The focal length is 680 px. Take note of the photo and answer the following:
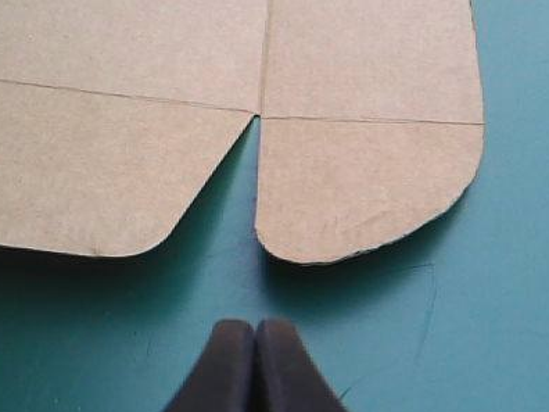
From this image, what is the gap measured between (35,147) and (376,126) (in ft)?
0.461

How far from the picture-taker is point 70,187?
10.17 inches

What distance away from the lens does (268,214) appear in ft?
0.856

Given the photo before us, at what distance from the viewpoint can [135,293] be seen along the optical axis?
0.862 feet

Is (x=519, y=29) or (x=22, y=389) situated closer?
(x=22, y=389)

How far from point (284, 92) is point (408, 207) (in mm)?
82

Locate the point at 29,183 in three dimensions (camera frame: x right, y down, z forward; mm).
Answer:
(-93, -8, 258)

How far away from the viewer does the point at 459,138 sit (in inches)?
11.33

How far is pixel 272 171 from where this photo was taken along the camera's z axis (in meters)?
0.275

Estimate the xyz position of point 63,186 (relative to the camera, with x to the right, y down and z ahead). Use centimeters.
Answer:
(-8.1, -0.7, 25.9)

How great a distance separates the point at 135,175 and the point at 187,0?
116mm

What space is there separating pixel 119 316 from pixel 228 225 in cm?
5.6

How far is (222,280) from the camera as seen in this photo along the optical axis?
26.5 centimetres

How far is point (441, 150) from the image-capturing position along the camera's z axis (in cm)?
28.3

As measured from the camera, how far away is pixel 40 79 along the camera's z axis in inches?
11.45

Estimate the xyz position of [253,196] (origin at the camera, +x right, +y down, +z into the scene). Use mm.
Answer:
(-9, -4, 284)

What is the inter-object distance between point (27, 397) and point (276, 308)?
0.095m

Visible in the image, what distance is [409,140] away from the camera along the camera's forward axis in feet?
0.940
